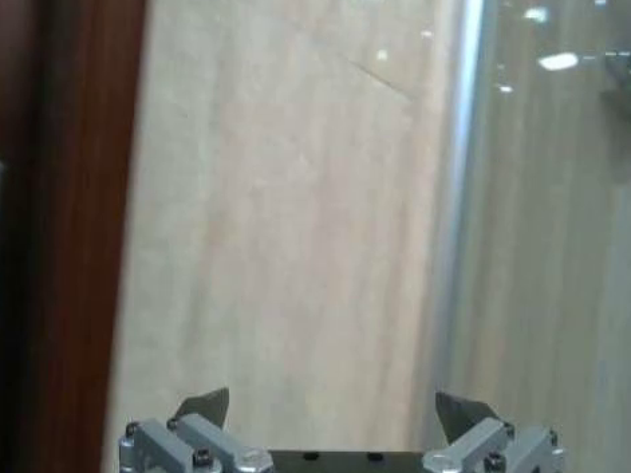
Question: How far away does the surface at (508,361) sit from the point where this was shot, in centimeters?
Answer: Somewhere near 67.8 centimeters.

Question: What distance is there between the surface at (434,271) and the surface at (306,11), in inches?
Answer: Somewhere around 15.1 inches.

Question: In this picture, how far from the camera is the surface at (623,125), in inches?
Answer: Approximately 27.1 inches.

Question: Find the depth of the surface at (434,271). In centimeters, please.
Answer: Roughly 75.3 centimeters from the viewpoint.

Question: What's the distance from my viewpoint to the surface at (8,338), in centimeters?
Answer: The depth is 46.8 centimeters.

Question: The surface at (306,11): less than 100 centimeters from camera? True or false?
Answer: true

